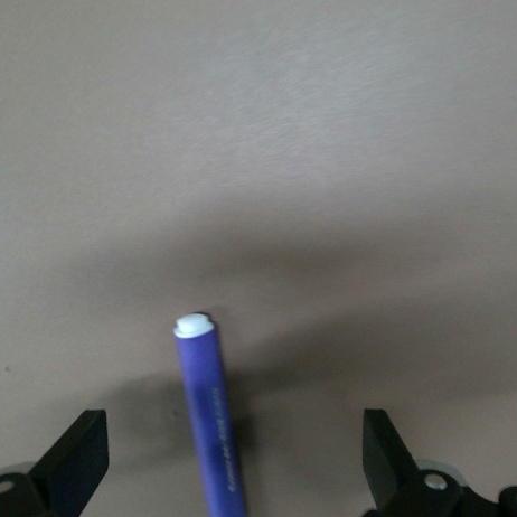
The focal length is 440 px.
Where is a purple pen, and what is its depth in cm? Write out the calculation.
Position in the image: (209, 419)
Edges: (190, 421), (230, 414)
Apparent size = √((230 − 190)² + (421 − 414)²) = 41 px
True size ≈ 1.6 cm
Depth = focal length × true size ÷ apparent size = 440 × 1.6 ÷ 41 = 17.2 cm
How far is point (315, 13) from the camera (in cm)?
14.4
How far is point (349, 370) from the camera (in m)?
0.17
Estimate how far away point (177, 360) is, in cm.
17.2
